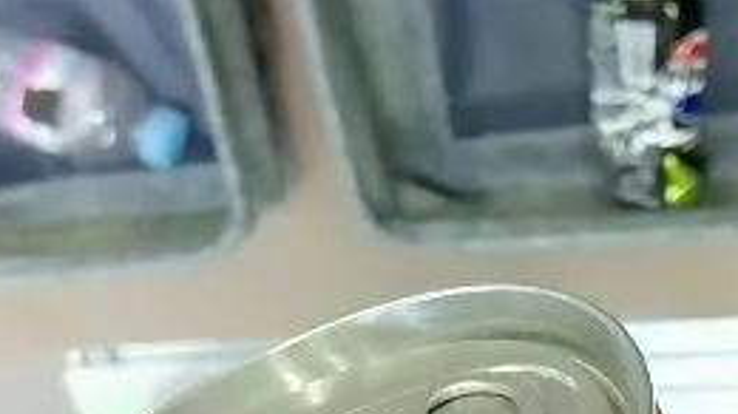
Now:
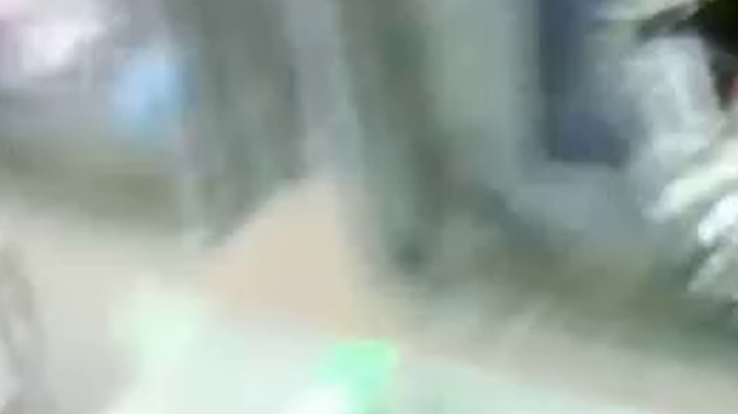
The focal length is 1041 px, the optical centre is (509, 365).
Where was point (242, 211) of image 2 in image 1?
[258, 208]
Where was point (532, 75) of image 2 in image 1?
[445, 71]
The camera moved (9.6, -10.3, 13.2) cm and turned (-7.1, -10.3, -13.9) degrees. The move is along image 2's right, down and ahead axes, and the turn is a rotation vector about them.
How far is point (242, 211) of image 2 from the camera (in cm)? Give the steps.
Match in image 1: (258, 208)
Lens distortion: too large to triangulate
Estimated depth ≈ 38.1 cm
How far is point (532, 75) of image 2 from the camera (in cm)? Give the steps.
Match in image 1: (445, 71)
Lens distortion: too large to triangulate
Estimated depth ≈ 36.2 cm
